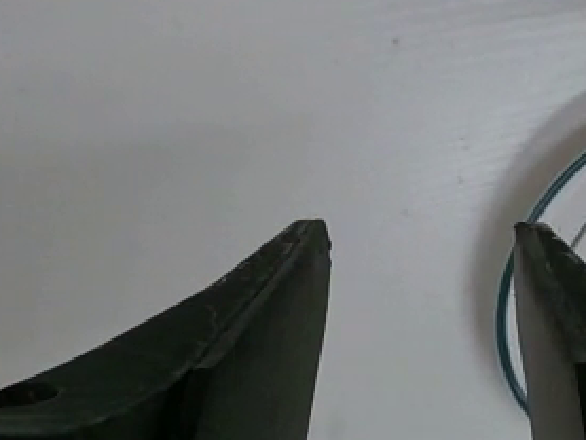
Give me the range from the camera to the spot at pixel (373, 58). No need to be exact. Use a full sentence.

The range from the camera to the spot at pixel (373, 58) is 30 centimetres.

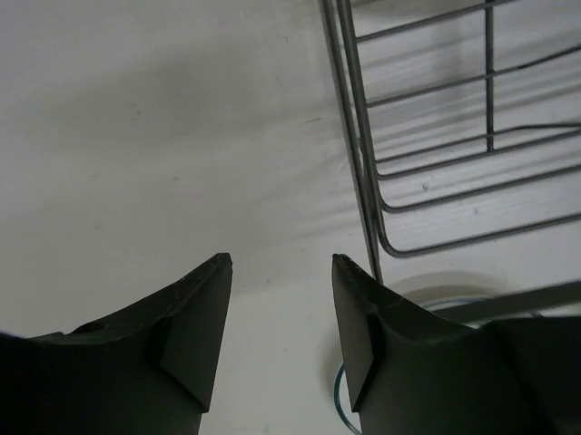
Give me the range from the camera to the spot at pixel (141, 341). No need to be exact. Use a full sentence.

The range from the camera to the spot at pixel (141, 341) is 7 centimetres.

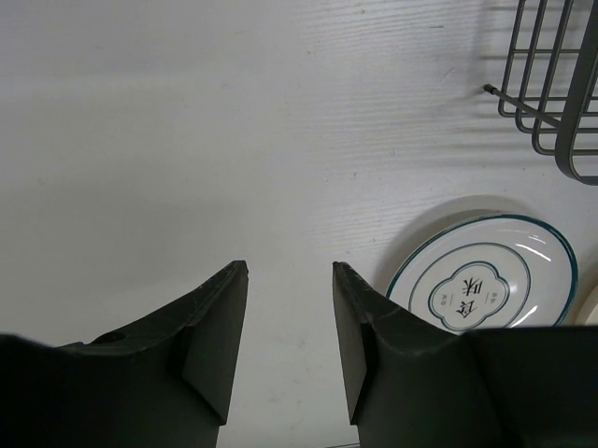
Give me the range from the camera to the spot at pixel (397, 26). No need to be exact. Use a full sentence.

The range from the camera to the spot at pixel (397, 26) is 25 centimetres.

